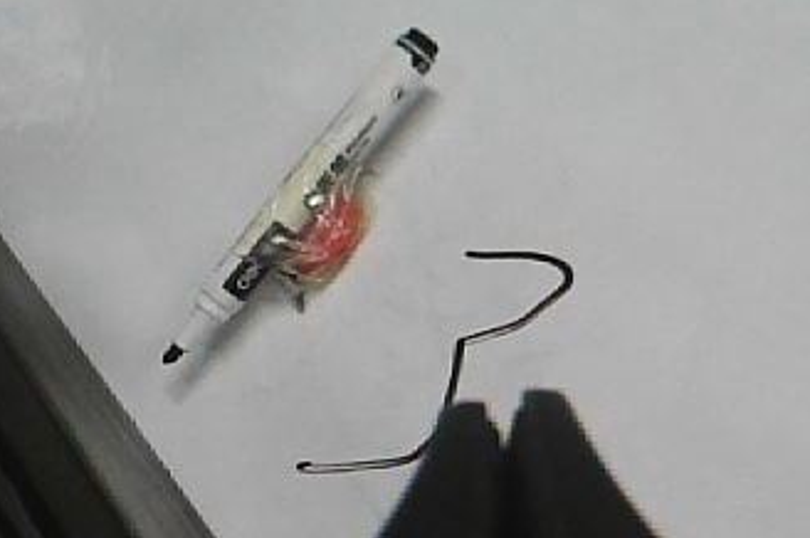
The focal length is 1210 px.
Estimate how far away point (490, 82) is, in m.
0.42
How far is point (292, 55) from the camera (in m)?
0.48
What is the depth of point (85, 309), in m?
0.46
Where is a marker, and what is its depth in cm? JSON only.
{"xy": [364, 122], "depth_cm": 40.4}
